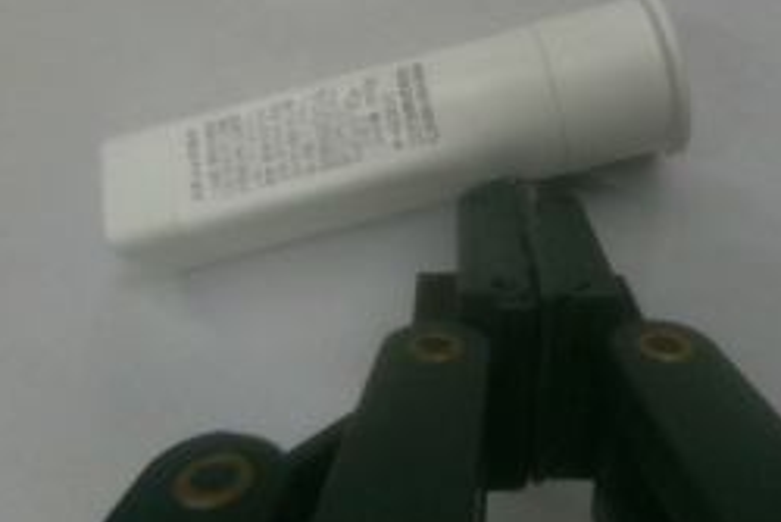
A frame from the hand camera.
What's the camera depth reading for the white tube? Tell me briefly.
The camera sees the white tube at a depth of 10.0 centimetres.

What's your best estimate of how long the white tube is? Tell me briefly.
Judging from the image, the white tube is about 9.0 centimetres long.

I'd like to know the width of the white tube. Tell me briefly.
The real width of the white tube is roughly 2.2 centimetres.

